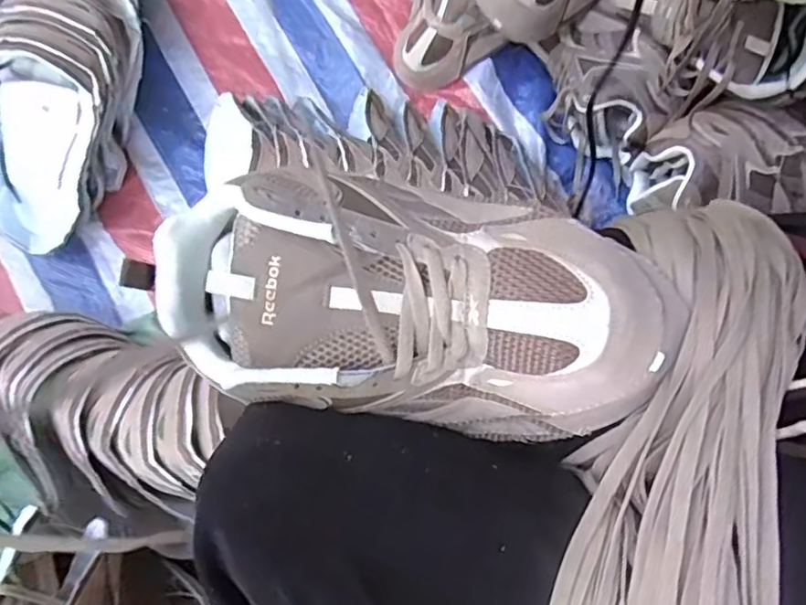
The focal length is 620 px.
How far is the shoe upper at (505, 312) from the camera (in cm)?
32.9
